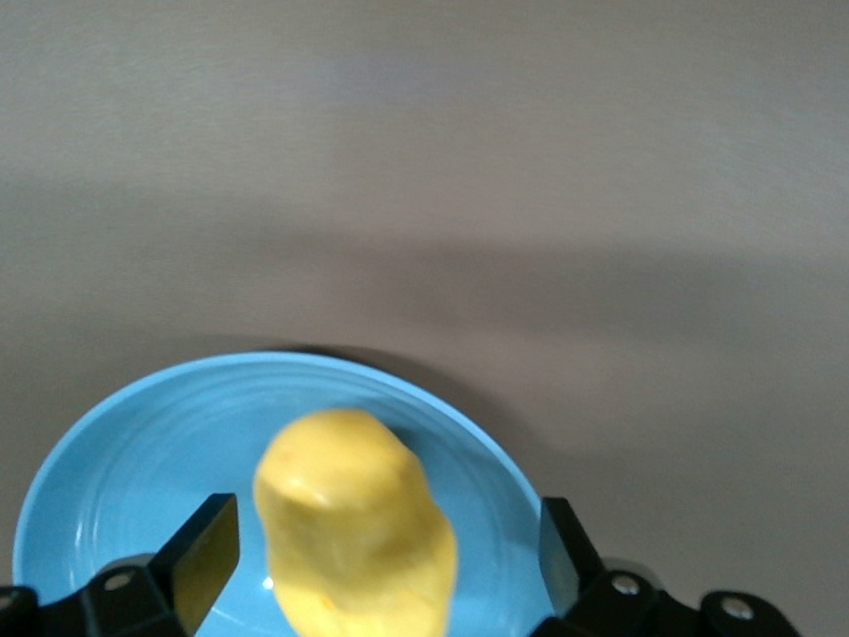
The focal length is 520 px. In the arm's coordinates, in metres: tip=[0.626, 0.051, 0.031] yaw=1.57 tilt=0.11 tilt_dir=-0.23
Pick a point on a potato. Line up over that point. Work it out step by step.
Potato: at (353, 519)
Where the gripper would land: (394, 507)
Error right in the picture ≈ -0.010 m
Error up in the picture ≈ 0.007 m (measured parallel to the ground, though from here the point appears below the landing spot)
Picture right, in the arm's axes = (cos(yaw), sin(yaw)) = (cos(1.57), sin(1.57)) = (0.001, 1.000)
Picture up, in the arm's axes = (-sin(yaw), cos(yaw)) = (-1.000, 0.001)
Move = error right × picture right + error up × picture up = -0.010 × (0.001, 1.000) + 0.007 × (-1.000, 0.001) = (-0.007, -0.010) m
New position = tip + move = (0.626, 0.051) + (-0.007, -0.010) = (0.619, 0.041) m
Distance to move = √((-0.007)² + (-0.010)²) = 0.012 m
Already lined up (within 0.02 m)? 0.012 < 0.02, so yes
